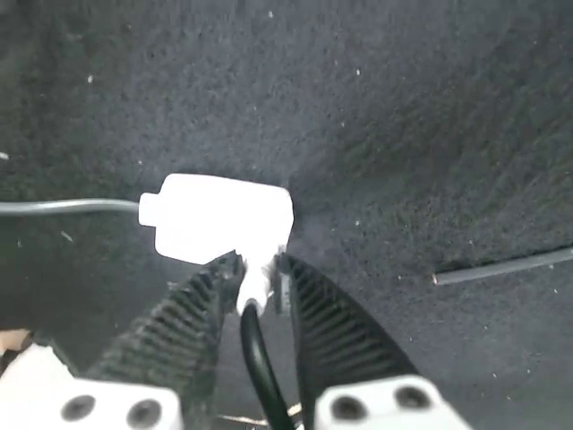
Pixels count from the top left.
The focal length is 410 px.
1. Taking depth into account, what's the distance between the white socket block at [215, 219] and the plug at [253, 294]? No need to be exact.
Best guess: 0.04 m.
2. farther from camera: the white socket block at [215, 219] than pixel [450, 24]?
yes
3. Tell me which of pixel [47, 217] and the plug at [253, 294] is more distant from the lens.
I'd go with pixel [47, 217].
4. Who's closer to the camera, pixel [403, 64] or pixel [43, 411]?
Pixel [43, 411], it seems.
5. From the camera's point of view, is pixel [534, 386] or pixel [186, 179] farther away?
The farther one is pixel [534, 386].
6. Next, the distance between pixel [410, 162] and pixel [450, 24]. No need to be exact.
Best guess: 0.05 m.
